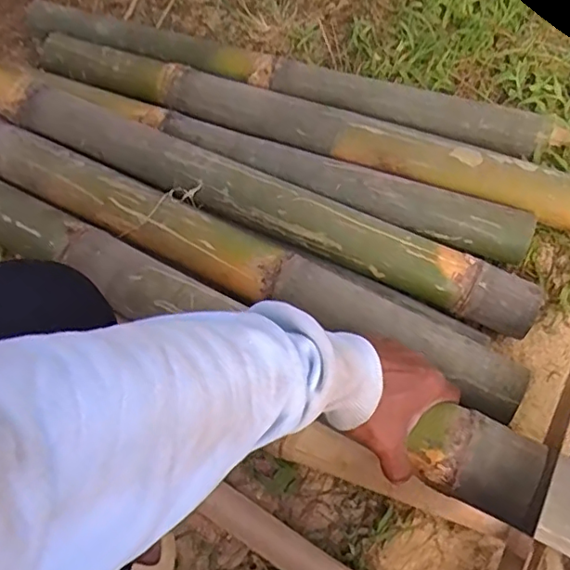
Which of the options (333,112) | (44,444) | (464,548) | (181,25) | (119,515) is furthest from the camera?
(181,25)

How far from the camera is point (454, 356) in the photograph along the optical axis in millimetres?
511

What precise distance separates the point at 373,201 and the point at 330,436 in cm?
25.2

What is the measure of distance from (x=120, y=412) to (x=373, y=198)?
1.343 ft

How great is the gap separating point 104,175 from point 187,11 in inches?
12.29

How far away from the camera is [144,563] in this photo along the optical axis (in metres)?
0.55

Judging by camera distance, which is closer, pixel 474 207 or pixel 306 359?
pixel 306 359

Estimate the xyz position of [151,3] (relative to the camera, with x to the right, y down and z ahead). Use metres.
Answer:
(-0.186, -0.393, 0.797)

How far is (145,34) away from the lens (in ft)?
2.34

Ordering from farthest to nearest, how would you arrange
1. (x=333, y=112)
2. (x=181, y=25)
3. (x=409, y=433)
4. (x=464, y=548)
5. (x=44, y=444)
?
1. (x=181, y=25)
2. (x=333, y=112)
3. (x=464, y=548)
4. (x=409, y=433)
5. (x=44, y=444)

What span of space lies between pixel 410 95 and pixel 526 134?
5.39 inches

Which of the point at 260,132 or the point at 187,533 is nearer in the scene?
the point at 187,533

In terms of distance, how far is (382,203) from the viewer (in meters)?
0.61

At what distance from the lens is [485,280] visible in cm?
57.3

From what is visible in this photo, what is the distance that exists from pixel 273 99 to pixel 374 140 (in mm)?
127

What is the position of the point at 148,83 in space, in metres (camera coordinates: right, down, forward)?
(-0.164, -0.243, 0.687)

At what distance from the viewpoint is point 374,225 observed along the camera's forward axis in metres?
0.59

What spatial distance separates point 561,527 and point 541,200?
0.33 metres

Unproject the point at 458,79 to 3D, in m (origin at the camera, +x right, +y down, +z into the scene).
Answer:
(0.213, -0.253, 0.704)

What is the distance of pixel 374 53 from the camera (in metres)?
0.73

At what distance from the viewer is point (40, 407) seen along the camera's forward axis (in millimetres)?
245

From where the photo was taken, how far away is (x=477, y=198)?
61.2 centimetres

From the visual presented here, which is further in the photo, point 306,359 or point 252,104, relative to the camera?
point 252,104
